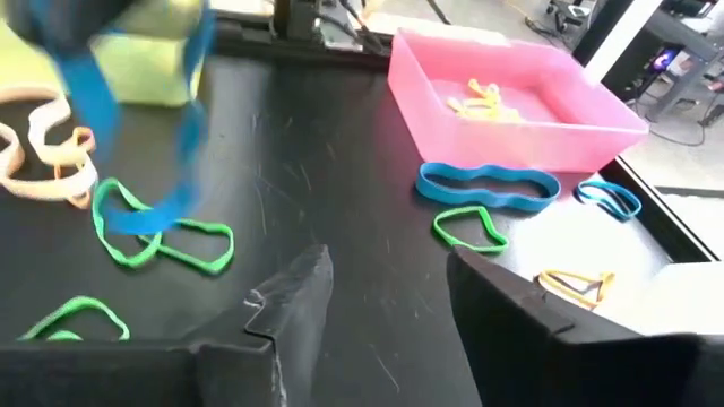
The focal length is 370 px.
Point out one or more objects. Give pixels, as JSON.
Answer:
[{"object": "blue band", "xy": [126, 148]}]

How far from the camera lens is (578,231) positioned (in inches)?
14.07

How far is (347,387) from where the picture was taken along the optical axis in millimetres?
213

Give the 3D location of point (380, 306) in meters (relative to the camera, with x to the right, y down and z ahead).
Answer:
(0.014, 0.073, 0.253)

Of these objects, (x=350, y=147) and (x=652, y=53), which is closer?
(x=350, y=147)

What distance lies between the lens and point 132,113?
12.84 inches

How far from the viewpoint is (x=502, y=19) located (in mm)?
3325

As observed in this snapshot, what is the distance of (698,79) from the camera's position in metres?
2.617

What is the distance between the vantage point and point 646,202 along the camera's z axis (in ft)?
1.307

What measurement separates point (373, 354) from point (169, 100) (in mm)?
287

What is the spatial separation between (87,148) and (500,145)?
0.355m

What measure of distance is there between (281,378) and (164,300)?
196 mm

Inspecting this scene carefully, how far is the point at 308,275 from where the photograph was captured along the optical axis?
8.1 centimetres

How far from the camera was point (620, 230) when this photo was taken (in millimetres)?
375

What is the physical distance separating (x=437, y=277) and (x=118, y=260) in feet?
0.717

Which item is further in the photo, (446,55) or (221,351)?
(446,55)

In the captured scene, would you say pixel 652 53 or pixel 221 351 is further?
pixel 652 53

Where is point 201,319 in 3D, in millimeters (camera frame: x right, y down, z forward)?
(-95, 71, 220)
